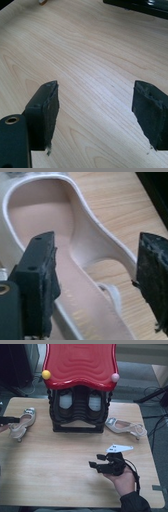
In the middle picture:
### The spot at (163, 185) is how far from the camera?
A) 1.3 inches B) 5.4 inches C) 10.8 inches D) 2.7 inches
C) 10.8 inches

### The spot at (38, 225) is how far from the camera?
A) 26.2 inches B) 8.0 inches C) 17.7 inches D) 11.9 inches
B) 8.0 inches

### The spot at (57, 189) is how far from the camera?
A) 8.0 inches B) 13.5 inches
A) 8.0 inches

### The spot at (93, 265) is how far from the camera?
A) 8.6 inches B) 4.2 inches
A) 8.6 inches

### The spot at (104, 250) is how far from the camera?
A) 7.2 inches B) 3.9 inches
A) 7.2 inches

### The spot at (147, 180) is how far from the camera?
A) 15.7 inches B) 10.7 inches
B) 10.7 inches

